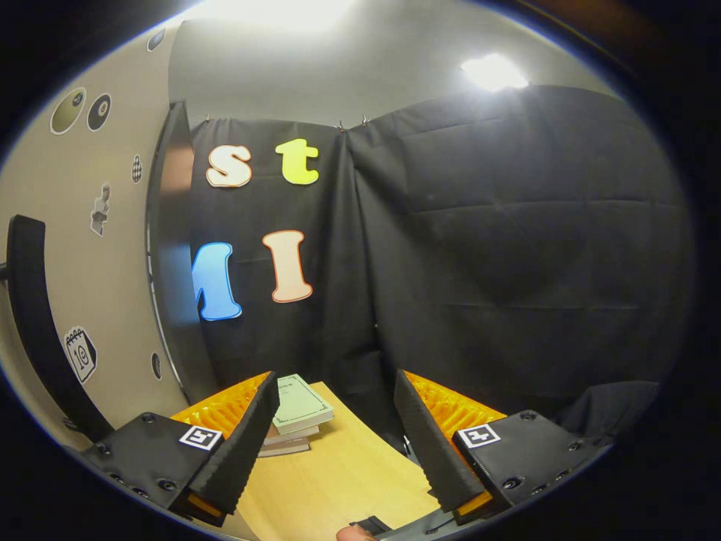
Prompt: What's the distance to the spot at <378, 379> from the camera position?
A. 2.074 metres
B. 9.949 metres
C. 4.542 metres
D. 0.947 metres
Response: D. 0.947 metres

Prompt: Which is farther from the spot the photo was taken from, the spot at <384, 152> or the spot at <509, 322>?
A. the spot at <509, 322>
B. the spot at <384, 152>
Response: B. the spot at <384, 152>

Prompt: How far do you reckon the spot at <384, 152> is from the spot at <509, 322>?
A. 0.429 metres
B. 1.663 metres
C. 0.845 metres
Response: C. 0.845 metres

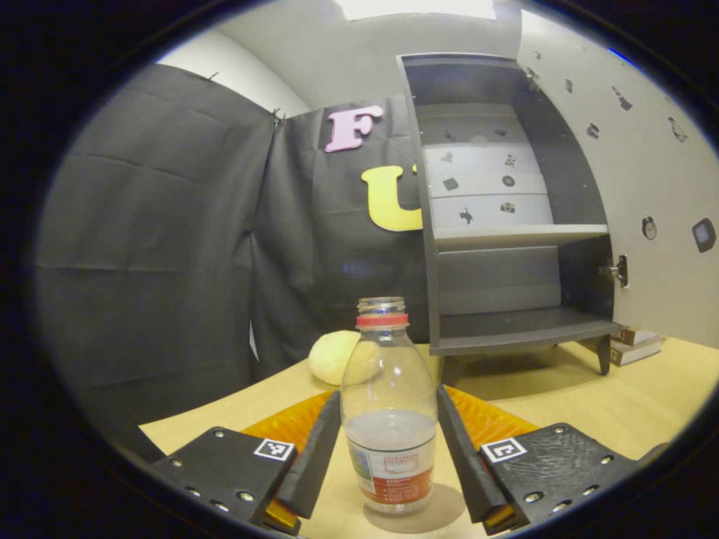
Prompt: What's the distance to the spot at <395, 242> from the camera position?
A. 1.716 metres
B. 0.420 metres
C. 0.849 metres
Response: C. 0.849 metres

Prompt: Which is farther from the spot the photo was taken from, the spot at <311, 142> or the spot at <399, 156>?
A. the spot at <399, 156>
B. the spot at <311, 142>
Response: B. the spot at <311, 142>

Prompt: How far do you reckon the spot at <536, 116> is from the spot at <311, 142>?
A. 1.003 metres
B. 0.567 metres
Response: A. 1.003 metres

